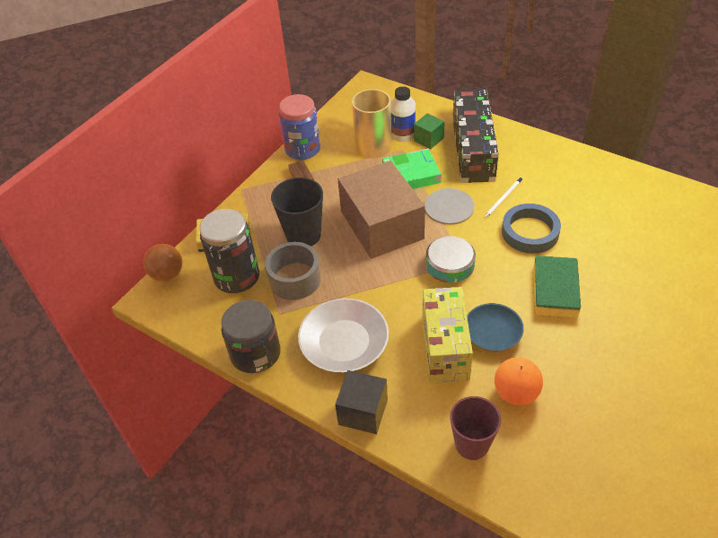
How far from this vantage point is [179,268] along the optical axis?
1.293 meters

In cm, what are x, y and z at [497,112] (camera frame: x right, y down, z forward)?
(56.7, -64.0, 303.9)

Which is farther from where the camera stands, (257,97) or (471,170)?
(257,97)

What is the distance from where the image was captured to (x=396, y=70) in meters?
3.269

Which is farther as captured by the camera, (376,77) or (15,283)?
(15,283)

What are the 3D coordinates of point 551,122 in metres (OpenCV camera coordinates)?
(0.772, -0.588, 2.979)

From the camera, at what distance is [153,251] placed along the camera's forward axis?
50.21 inches

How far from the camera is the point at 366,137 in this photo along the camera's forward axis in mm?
1463

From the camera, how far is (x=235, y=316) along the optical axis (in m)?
1.137

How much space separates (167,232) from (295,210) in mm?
470

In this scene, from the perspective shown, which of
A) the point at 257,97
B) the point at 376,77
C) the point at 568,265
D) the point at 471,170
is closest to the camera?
the point at 568,265

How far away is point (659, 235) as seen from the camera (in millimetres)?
1325

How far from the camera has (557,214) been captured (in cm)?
137.2

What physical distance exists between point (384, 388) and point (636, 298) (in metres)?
0.468

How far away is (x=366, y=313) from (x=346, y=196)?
0.228 meters

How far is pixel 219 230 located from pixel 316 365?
0.269 meters

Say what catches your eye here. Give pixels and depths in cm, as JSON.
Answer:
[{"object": "pen", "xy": [503, 197], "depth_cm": 139.9}]

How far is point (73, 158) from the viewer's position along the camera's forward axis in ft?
4.542
